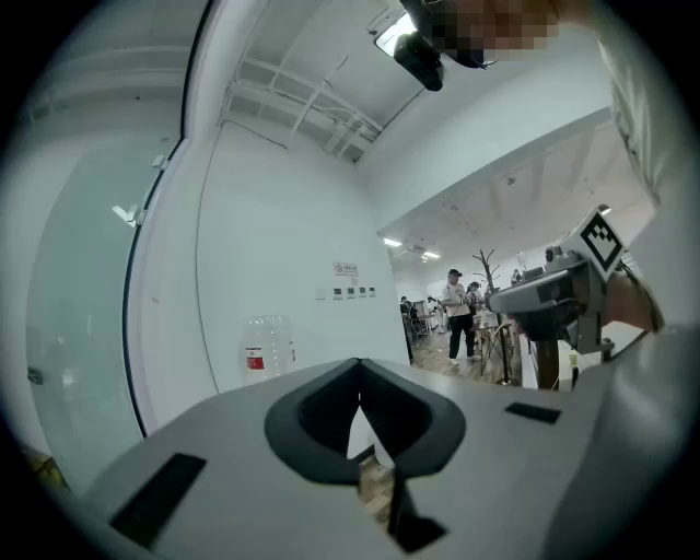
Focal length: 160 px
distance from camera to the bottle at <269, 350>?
around 68 centimeters
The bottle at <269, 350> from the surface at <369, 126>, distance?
around 251 centimeters
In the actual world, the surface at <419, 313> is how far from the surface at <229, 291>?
around 549 centimeters
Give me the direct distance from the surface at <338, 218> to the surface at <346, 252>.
around 37 centimeters
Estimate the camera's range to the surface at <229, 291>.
around 83 centimeters
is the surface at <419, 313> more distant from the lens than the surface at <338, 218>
yes
